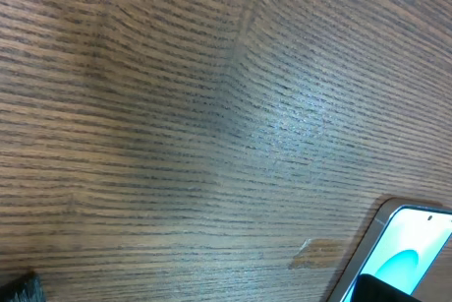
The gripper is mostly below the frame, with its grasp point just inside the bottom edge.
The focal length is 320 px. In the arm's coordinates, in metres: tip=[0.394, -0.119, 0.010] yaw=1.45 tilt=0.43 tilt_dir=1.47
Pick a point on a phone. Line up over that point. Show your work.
Phone: at (413, 226)
Spot straight below the gripper: (172, 246)
Error right in the image ~ 0.131 m
Error up in the image ~ -0.021 m (as if seen from straight overhead; perspective puts the point's pixel above the landing spot)
Image right, in the arm's axes = (cos(yaw), sin(yaw)) = (cos(1.45), sin(1.45)) = (0.121, 0.993)
Image up, in the arm's axes = (-sin(yaw), cos(yaw)) = (-0.993, 0.121)
Move = error right * image right + error up * image up = 0.131 * (0.121, 0.993) + (-0.021) * (-0.993, 0.121) = (0.037, 0.128) m
New position = tip + move = (0.394, -0.119) + (0.037, 0.128) = (0.431, 0.009) m
Length of the move = sqrt(0.037**2 + 0.128**2) = 0.133 m
Lined up to begin with (within 0.02 m)? 0.133 >= 0.02, so no
